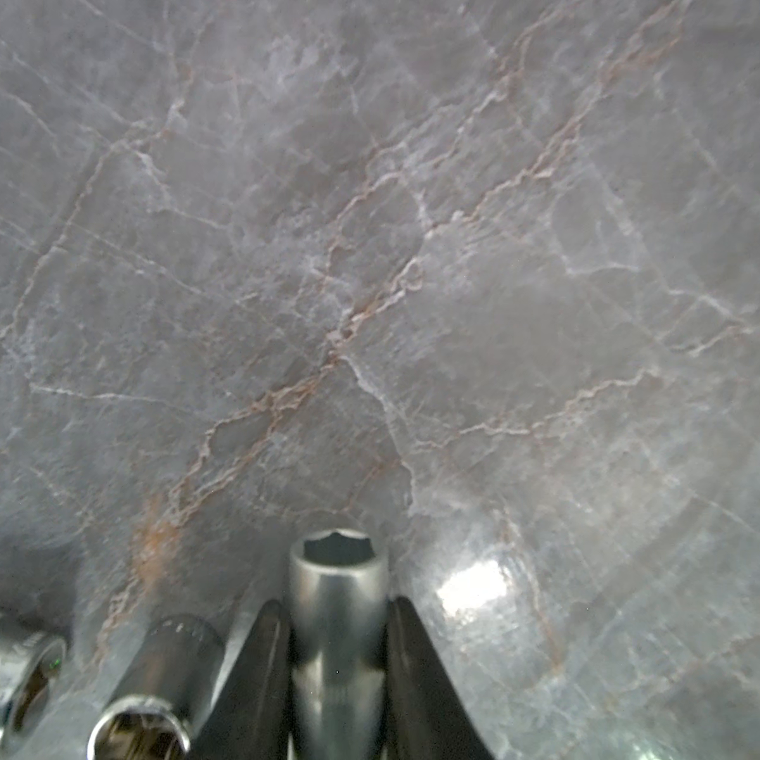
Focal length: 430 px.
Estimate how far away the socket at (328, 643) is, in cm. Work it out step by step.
True size ~ 1.7 cm
Endpoints: (294, 642), (384, 646)
Size in pixels = sqrt((384 - 294)**2 + (646 - 642)**2) = 90 px
Depth = focal length * true size / size in pixels = 430 * 1.7 / 90 = 8.1 cm
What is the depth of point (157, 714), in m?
0.081
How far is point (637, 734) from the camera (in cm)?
10.8
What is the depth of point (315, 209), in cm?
9.8
